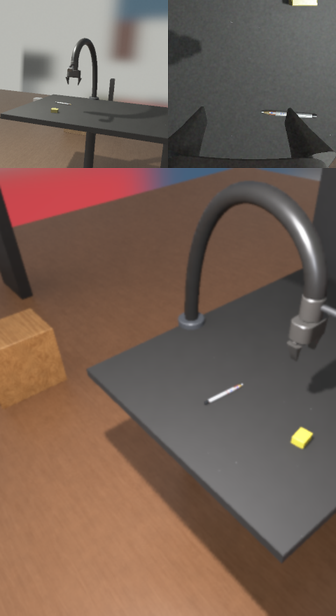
Q1. Which is nearer to the camera, would you say: the surface at (182, 3) or the pen located at (283, 113)?
A1. surface at (182, 3)

Q2. In this picture, how far from the camera is the surface at (168, 77) in centimetres? Number only.
A2. 28.8

Q3. Order the surface at (169, 126) and the surface at (257, 20) by distance to the camera: which is closest?
A3. surface at (257, 20)

